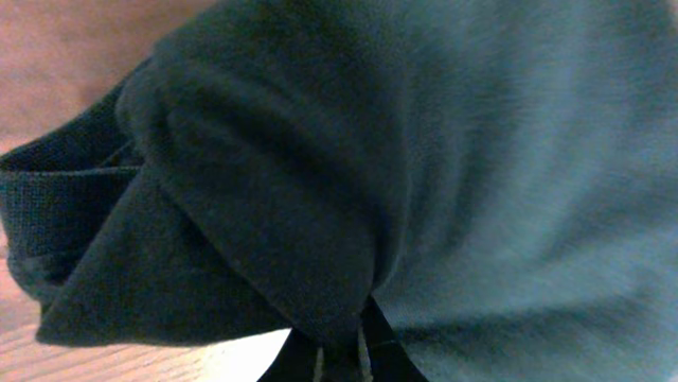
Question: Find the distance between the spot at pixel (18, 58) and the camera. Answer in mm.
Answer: 97 millimetres

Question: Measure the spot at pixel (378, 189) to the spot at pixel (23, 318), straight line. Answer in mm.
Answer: 120 millimetres

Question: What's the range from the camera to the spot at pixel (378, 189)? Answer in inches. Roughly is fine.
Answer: 5 inches

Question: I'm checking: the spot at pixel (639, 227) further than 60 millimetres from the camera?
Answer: yes

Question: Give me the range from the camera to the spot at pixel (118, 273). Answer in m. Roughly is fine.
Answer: 0.10 metres

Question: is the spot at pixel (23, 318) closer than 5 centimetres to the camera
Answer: no

